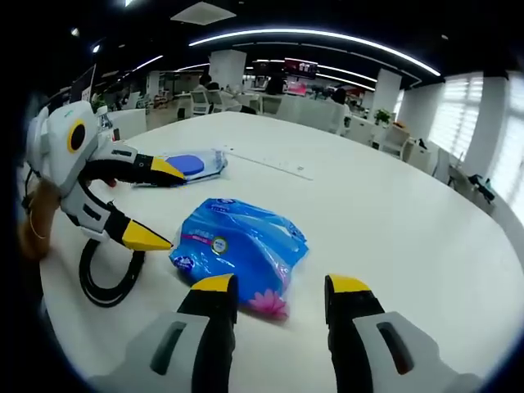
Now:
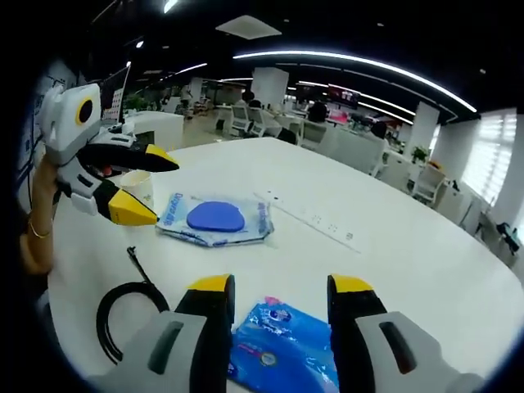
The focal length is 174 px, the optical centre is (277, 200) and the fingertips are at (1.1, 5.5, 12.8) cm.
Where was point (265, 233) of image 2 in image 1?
[220, 168]
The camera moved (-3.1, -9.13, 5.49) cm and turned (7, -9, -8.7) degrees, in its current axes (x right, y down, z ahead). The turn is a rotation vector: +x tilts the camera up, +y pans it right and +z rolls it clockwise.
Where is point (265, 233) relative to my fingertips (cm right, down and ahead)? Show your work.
Same point in image 1: (220, 168)
Lens distortion: too large to triangulate
Estimated depth ≈ 29.2 cm
Right of the camera ≈ -2.1 cm
Down from the camera ≈ 5.7 cm
Offset = (right, down, depth) - fingertips = (-2.1, 5.7, 29.2) - (1.1, 5.5, 12.8) = (-3.2, 0.2, 16.4) cm
If I closed now, would that point be between the fingertips? no
